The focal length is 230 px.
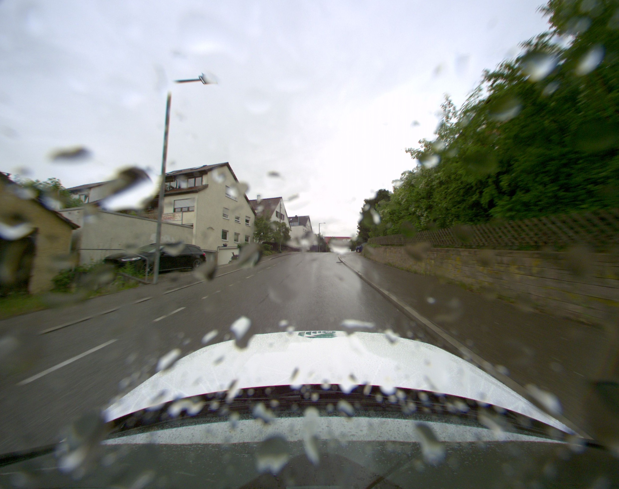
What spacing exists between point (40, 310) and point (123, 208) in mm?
28764

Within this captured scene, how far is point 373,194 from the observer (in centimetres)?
3881

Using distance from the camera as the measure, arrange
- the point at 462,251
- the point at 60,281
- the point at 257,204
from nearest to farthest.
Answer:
the point at 462,251 < the point at 60,281 < the point at 257,204

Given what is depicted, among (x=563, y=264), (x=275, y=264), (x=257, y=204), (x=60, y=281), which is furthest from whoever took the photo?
(x=257, y=204)

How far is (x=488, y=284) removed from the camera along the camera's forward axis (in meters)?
5.94

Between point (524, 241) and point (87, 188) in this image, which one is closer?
point (524, 241)

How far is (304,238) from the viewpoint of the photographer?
197ft

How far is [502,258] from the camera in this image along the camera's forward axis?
557cm

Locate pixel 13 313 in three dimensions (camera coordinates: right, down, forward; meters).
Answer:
(-6.71, 1.54, 5.17)

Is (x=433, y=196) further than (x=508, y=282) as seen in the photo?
Yes

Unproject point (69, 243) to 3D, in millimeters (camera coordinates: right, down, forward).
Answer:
(-9652, 22, 9162)

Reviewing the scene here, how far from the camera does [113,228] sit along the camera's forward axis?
35.3ft

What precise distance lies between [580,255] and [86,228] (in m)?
15.3

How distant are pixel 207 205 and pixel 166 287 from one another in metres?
18.4

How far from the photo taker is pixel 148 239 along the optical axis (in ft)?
40.5

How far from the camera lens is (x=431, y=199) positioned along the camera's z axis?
985cm

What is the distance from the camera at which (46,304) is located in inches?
221

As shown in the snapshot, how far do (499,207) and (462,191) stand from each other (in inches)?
72.6

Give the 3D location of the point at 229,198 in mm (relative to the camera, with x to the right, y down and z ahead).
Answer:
(-10314, -5359, 28335)

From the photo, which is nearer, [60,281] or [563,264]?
[563,264]

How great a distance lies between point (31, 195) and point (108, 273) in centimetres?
348

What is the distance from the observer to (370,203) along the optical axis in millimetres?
38430

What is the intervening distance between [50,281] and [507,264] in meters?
14.6
